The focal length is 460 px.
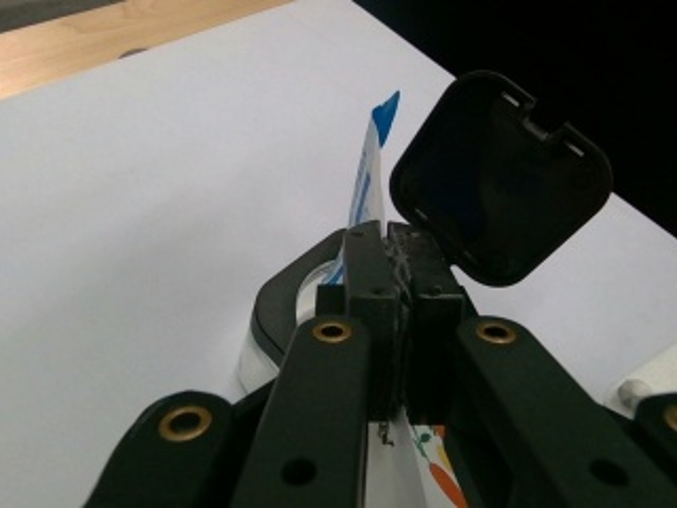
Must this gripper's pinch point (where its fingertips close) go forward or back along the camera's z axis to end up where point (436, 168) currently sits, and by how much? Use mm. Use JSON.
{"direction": "forward", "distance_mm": 87}

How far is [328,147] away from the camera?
35.6cm

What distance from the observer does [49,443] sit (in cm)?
20.4

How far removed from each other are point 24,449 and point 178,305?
0.093 meters

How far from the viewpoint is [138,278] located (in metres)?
0.258

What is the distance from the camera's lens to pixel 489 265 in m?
0.199

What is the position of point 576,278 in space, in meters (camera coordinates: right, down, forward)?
(0.183, 0.019, 0.352)

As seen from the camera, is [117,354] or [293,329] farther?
[117,354]

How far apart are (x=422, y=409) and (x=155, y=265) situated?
0.707 feet

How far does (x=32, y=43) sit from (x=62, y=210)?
0.187m

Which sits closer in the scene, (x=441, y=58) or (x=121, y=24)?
(x=121, y=24)

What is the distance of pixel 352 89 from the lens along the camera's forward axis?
404mm

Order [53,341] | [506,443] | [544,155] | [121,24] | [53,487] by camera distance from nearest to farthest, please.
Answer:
[506,443], [544,155], [53,487], [53,341], [121,24]

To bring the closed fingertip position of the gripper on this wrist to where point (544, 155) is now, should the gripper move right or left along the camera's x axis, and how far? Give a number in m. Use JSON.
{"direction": "right", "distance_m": 0.068}

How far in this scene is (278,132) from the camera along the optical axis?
0.350m

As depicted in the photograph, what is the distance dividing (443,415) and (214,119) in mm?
305

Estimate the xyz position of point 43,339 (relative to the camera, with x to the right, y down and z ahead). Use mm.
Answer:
(-147, 43, 227)

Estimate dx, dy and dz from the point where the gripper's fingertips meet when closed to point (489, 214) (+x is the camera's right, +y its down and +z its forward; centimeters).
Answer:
(5.3, -1.8, 8.0)

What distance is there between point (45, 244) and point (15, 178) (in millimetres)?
51

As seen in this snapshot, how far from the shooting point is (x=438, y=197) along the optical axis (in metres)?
0.202

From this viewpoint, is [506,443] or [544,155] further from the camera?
[544,155]

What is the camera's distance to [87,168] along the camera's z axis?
11.31 inches

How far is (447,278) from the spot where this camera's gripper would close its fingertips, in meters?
0.023

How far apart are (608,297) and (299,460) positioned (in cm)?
36.5

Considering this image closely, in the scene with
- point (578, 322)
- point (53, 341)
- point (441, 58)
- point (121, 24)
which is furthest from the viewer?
point (441, 58)

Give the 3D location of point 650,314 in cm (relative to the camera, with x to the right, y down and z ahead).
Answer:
(24.1, 4.7, 35.2)

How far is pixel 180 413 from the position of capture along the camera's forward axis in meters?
0.062
